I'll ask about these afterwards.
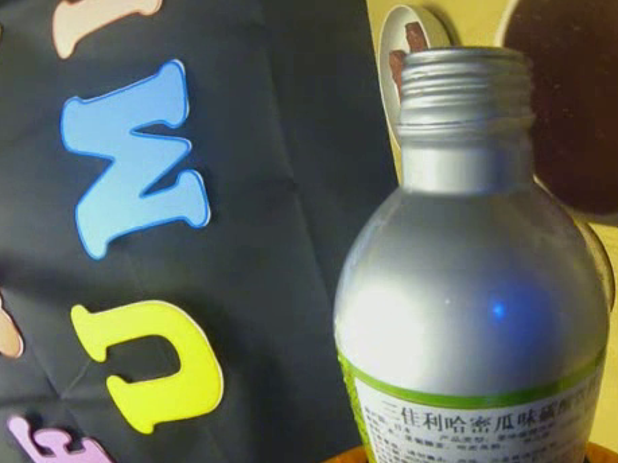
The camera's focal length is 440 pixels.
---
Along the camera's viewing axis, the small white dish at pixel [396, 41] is 48.7 cm out.
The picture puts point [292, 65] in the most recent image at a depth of 73.5 cm.
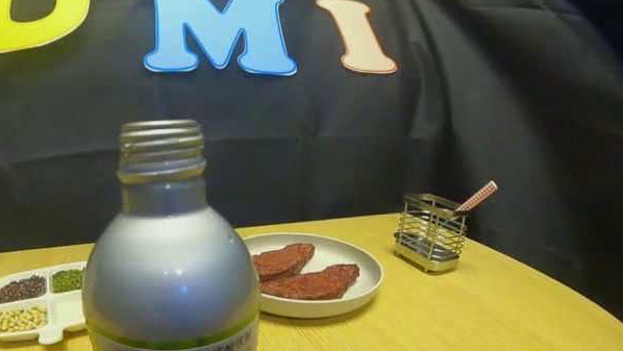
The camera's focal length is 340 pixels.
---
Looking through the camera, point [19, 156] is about 41.7 cm away.
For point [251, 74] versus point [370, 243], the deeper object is point [251, 74].
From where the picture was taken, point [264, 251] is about 42.7 cm away.
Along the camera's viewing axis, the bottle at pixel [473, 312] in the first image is 7.1 cm out.
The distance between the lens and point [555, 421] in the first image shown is 7.3 cm.
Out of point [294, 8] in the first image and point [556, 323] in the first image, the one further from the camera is point [294, 8] in the first image.
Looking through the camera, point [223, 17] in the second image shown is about 64.5 cm away.
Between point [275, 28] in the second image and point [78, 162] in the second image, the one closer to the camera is point [78, 162] in the second image.
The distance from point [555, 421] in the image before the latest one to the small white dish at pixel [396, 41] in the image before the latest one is 52.0 cm.
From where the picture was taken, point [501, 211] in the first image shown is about 7.7 cm away.
